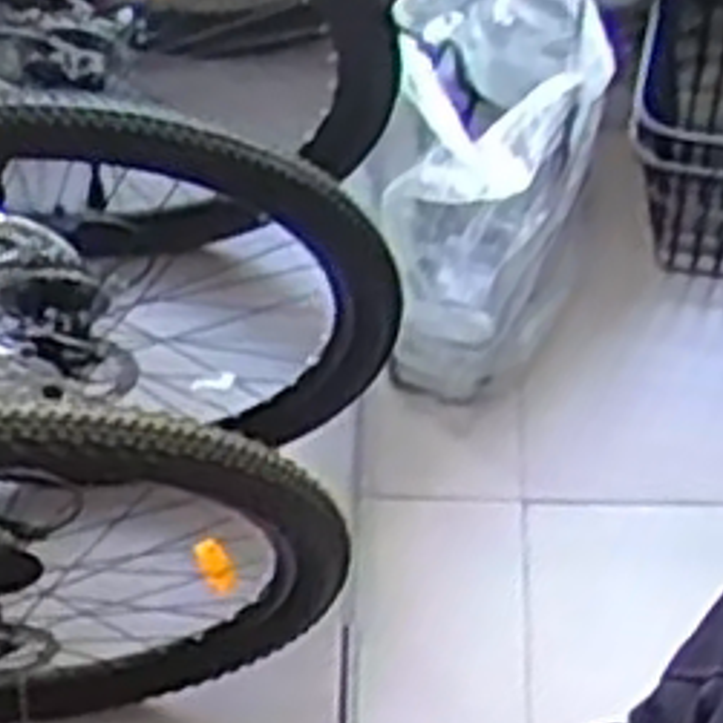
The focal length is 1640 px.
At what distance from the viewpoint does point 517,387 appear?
68.29 inches

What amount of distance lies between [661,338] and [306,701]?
0.536 m

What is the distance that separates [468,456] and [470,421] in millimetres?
42

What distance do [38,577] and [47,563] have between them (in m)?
0.015

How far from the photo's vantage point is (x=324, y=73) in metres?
1.589

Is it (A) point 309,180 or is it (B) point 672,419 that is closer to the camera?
(A) point 309,180

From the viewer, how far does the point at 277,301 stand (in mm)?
1470

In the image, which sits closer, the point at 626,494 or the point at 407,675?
the point at 626,494

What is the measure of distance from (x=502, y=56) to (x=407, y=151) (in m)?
0.141

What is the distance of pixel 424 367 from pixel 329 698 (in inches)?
14.55

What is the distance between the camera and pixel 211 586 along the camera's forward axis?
53.61 inches

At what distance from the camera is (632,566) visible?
1748 mm

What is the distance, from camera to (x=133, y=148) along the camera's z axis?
1233mm

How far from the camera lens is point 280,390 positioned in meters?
1.538

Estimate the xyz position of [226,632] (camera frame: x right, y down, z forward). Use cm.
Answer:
(-12.1, 24.2, 145.1)

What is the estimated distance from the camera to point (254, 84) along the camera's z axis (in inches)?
62.37

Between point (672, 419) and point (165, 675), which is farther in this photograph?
point (672, 419)

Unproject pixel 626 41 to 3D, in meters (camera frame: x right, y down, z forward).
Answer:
(0.272, -0.327, 1.731)

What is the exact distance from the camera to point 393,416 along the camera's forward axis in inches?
66.14

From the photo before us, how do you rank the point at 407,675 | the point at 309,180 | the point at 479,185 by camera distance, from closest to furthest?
the point at 309,180
the point at 479,185
the point at 407,675

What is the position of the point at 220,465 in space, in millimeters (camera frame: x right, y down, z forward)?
(-99, 72, 1144)

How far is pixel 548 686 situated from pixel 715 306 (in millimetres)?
470

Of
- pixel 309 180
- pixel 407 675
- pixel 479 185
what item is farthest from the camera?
pixel 407 675
